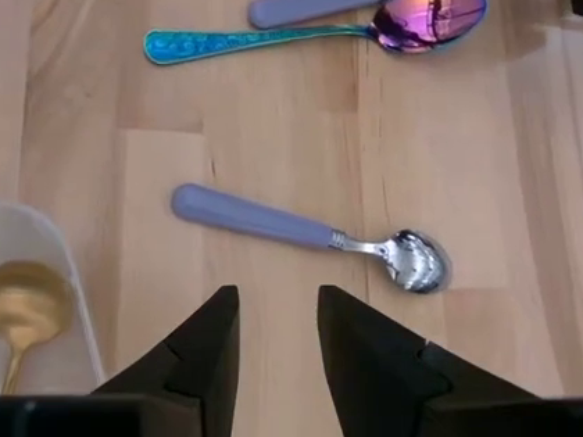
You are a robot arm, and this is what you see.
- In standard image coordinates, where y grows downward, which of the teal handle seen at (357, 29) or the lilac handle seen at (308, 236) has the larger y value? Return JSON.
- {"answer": "the lilac handle"}
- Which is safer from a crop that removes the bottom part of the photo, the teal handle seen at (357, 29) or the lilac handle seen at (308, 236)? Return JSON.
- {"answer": "the teal handle"}
